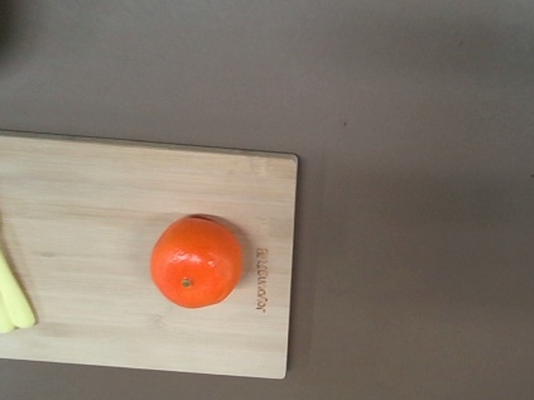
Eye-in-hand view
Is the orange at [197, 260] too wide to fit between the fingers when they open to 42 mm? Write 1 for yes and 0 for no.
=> 1
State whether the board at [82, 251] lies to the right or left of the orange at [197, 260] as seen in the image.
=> Left
